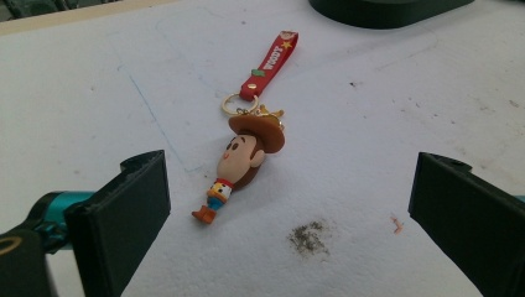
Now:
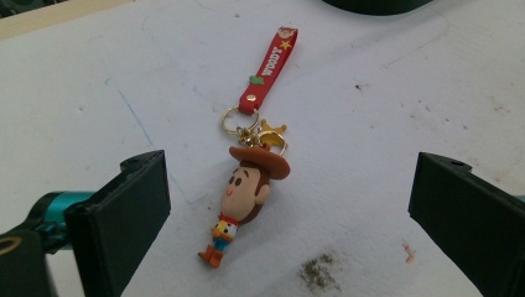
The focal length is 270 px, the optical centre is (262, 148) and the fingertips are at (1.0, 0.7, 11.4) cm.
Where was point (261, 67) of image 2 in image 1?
[262, 62]
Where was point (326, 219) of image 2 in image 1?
[317, 192]
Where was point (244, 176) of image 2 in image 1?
[241, 141]
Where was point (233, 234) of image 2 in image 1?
[227, 195]
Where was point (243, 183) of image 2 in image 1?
[239, 148]
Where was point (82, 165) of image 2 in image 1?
[89, 134]
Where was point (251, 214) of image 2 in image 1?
[246, 177]
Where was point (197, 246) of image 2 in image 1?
[191, 208]
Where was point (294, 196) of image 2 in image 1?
[287, 170]
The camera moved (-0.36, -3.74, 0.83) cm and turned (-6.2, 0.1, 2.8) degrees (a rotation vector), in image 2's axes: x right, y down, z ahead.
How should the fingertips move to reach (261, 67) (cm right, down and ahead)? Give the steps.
Same point in image 1: (262, 62)
Lens distortion: small
With the camera's turn undone = (262, 62) rotated by (6.2, -0.1, -2.8) degrees = (256, 29)
Disparity in y = 29 - 67 = -38 px
Pixels from centre = 29 - 148 = -119 px
Depth = (focal length * move down - pixels from centre * move ahead) / disparity = (270 * (-3.74) - (-119) * 0.83) / (-38) = (-1009.8 - (-98.77)) / (-38) = -911.03 / (-38) = 24.0 cm
Right of the camera = (x - centre x) * depth / focal length = (261 - 262) * 24.0 / 270 = -0.1 cm
Down from the camera = (y - centre y) * depth / focal length = (67 - 148) * 24.0 / 270 = -7.2 cm
Offset = (right, down, depth) - fingertips = (-0.1, -7.2, 24.0) - (1.0, 0.7, 11.4) = (-1.1, -7.9, 12.6) cm
If I closed now, would that point be between the fingertips? no
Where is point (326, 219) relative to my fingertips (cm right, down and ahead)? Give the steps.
Same point in image 1: (317, 192)
Lens distortion: small
With the camera's turn undone = (317, 192) rotated by (6.2, -0.1, -2.8) degrees = (317, 160)
Disparity in y = 160 - 219 = -59 px
Pixels from centre = 160 - 148 = 12 px
Depth = (focal length * move down - pixels from centre * move ahead) / disparity = (270 * (-3.74) - 12 * 0.83) / (-59) = (-1009.8 - 9.96) / (-59) = -1019.76 / (-59) = 17.3 cm
Right of the camera = (x - centre x) * depth / focal length = (326 - 262) * 17.3 / 270 = 4.1 cm
Down from the camera = (y - centre y) * depth / focal length = (219 - 148) * 17.3 / 270 = 4.5 cm
Offset = (right, down, depth) - fingertips = (4.1, 4.5, 17.3) - (1.0, 0.7, 11.4) = (3.1, 3.8, 5.9) cm
If I closed now, would that point be between the fingertips? no
